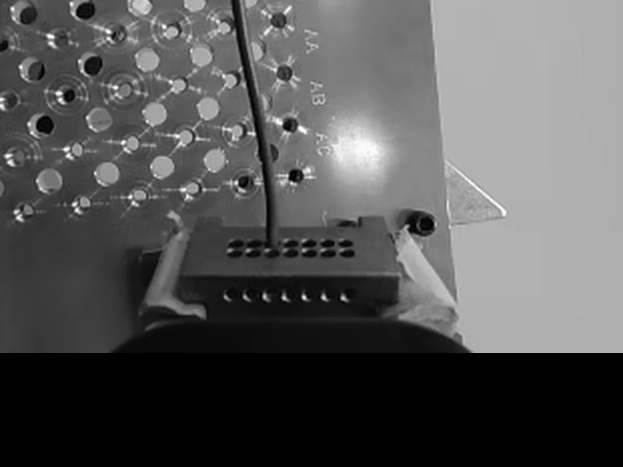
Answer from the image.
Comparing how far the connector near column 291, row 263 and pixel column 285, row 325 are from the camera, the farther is the connector near column 291, row 263.
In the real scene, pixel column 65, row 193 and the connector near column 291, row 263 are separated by 13.4 centimetres, point to point.
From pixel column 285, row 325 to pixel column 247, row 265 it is 3.0 centimetres.
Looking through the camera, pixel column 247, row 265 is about 11.3 centimetres away.
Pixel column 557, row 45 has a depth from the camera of 28.8 centimetres.
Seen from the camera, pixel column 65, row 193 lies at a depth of 21.6 centimetres.
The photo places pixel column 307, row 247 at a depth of 12.0 centimetres.
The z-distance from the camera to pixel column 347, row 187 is 24.0 centimetres.
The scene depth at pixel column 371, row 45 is 23.8 centimetres.
